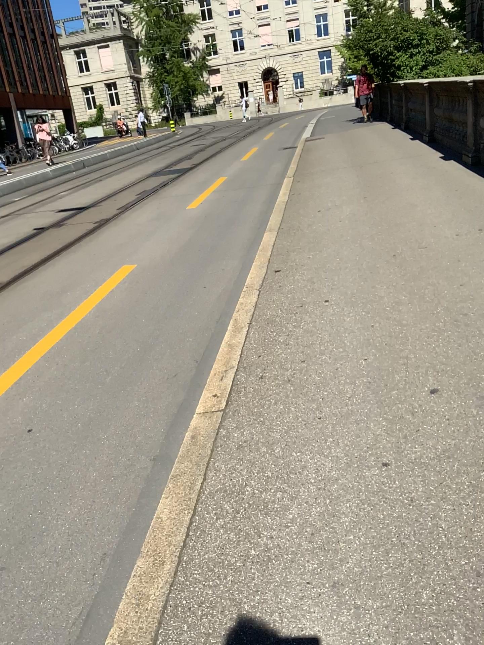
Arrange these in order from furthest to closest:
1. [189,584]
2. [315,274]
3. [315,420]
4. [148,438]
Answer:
[315,274] > [148,438] > [315,420] > [189,584]

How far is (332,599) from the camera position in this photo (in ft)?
5.06

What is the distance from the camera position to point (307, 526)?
5.97 ft

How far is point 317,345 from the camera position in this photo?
10.1 ft

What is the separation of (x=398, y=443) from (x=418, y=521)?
42 centimetres

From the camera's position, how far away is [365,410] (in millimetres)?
2398

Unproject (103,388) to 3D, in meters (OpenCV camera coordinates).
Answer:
(-0.83, 0.40, 3.19)

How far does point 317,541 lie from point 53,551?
1010 millimetres

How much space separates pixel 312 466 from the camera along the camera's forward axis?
2.11 metres

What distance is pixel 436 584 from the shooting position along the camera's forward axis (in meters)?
1.54

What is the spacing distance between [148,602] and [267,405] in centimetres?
112

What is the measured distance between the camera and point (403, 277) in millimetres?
3871

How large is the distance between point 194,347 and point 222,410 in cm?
100

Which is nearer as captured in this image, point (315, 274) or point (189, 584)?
point (189, 584)

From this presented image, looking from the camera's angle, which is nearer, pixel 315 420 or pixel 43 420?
pixel 315 420

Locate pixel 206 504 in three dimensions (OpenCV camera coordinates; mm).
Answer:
(-135, 685, 2004)

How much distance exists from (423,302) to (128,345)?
1991 mm

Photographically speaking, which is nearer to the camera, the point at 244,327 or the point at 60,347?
the point at 244,327

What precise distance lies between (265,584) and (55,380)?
2199 millimetres

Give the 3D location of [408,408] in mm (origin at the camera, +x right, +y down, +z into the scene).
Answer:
(728, 385, 2361)

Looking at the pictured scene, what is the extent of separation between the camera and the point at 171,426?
107 inches

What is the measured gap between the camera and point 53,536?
2.10 metres

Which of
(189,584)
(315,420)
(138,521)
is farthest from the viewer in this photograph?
(315,420)
